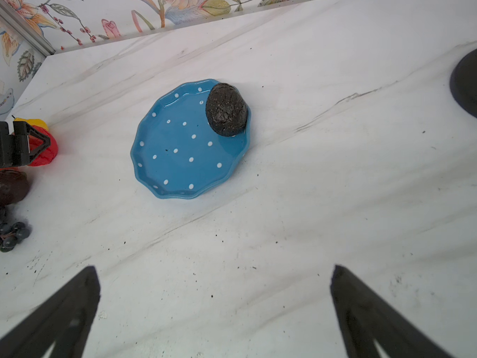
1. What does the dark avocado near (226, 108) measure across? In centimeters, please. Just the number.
6
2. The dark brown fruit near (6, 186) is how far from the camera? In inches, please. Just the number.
16
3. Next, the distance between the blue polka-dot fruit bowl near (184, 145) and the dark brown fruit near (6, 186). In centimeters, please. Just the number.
33
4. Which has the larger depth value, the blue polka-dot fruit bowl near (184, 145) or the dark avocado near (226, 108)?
blue polka-dot fruit bowl
